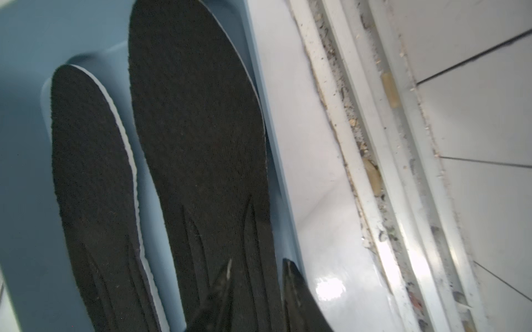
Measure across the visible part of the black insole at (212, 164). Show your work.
Actual size ≈ 7.1 cm
Endpoints: (151, 174), (265, 156)
Size in pixels = √((265 − 151)² + (174 − 156)²) = 115 px
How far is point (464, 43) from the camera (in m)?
0.101
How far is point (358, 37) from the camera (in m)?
0.133
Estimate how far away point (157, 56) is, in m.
0.106
